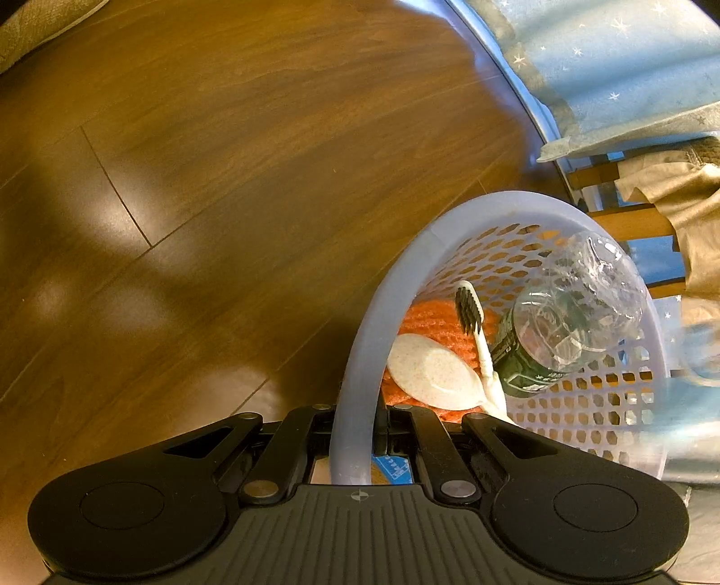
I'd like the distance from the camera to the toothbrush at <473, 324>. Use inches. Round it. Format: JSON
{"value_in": 6}
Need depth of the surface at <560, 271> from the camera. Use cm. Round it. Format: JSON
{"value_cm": 15}
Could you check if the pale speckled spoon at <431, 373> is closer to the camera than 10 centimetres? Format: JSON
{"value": false}
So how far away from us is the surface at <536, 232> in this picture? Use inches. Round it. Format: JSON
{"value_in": 6}
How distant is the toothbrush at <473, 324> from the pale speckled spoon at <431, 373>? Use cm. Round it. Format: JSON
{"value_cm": 3}
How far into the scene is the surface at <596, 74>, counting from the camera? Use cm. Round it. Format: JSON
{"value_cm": 43}
